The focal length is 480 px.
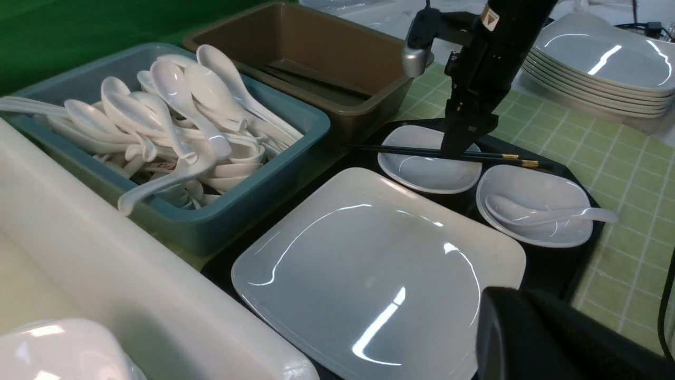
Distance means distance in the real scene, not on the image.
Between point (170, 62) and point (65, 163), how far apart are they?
164 millimetres

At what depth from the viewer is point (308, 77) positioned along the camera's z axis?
80.4 cm

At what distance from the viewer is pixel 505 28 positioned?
0.435 meters

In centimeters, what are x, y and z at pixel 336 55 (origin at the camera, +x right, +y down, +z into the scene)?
(-0.5, -23.7, 80.6)

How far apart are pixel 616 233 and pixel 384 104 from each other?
0.323 metres

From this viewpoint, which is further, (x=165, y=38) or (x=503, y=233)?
(x=165, y=38)

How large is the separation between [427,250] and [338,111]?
0.654 ft

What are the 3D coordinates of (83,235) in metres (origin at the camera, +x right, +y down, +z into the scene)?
(-0.190, 0.029, 0.355)

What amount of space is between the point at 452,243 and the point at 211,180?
0.906ft

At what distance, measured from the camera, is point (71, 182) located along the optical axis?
1.209ft

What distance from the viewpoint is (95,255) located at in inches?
14.14

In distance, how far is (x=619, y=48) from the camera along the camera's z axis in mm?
899

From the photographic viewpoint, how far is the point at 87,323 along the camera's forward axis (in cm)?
29.5

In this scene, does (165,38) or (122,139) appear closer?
(122,139)

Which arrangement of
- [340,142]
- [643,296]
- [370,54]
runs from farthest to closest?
[370,54] → [340,142] → [643,296]

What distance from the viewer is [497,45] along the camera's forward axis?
447mm

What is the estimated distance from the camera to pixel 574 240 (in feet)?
1.722

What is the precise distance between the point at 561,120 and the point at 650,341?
1.292ft

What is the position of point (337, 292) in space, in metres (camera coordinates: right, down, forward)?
(-0.002, 0.095, 0.471)

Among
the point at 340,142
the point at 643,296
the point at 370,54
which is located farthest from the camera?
the point at 370,54

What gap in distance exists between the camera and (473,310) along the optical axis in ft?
1.524

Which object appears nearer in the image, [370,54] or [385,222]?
[385,222]

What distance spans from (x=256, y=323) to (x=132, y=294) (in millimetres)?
115
